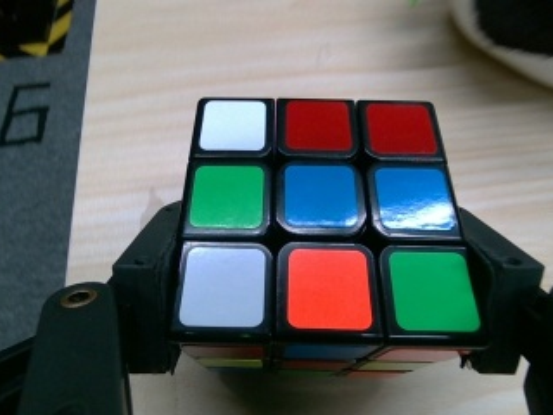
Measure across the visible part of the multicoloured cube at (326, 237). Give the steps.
Actual span ≈ 5.2 cm
Opposite edges: (179, 233), (464, 241)
Span in the image = sqrt((464 - 179)^2 + (241 - 233)^2) = 285 px
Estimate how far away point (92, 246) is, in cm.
13.6
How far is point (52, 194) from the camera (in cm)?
86.4
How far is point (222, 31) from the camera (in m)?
0.189
